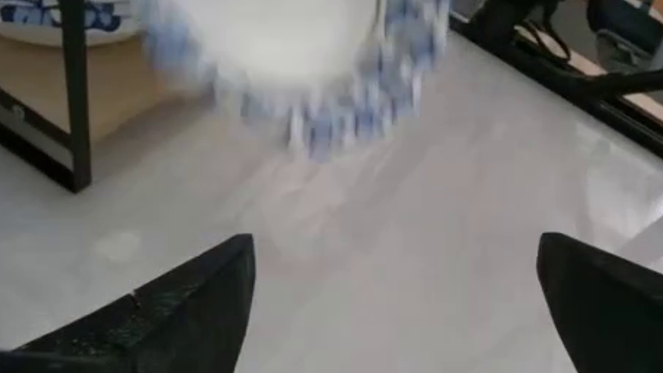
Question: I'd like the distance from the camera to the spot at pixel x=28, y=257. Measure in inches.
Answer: 9.9 inches

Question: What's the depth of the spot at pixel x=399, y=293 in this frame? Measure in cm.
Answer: 31.8 centimetres

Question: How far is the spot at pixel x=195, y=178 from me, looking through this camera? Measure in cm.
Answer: 31.7 centimetres

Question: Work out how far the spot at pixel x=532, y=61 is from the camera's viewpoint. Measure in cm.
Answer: 60.3 centimetres

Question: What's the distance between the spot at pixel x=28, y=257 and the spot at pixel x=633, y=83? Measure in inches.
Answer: 25.3 inches

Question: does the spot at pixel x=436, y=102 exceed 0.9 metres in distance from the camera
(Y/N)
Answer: N

